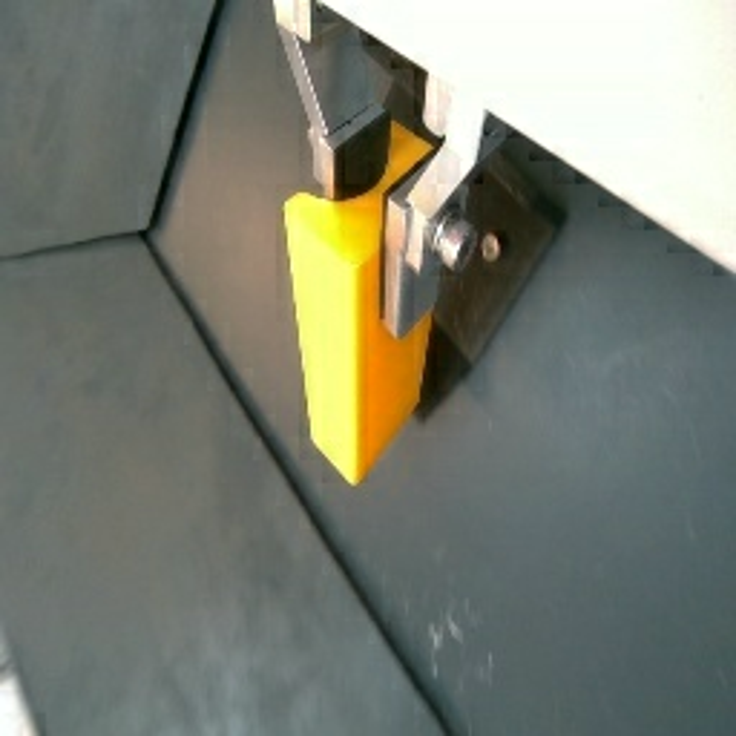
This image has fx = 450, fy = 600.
nearest to cam (the point at (208, 444)|the point at (449, 171)): the point at (449, 171)
camera proximity the point at (61, 613) vs the point at (58, 188): the point at (61, 613)
depth at the point at (90, 694): 298 mm
the point at (403, 610) depth from viewpoint: 306 mm
spatial distance the point at (449, 171) to the point at (642, 432): 168 mm
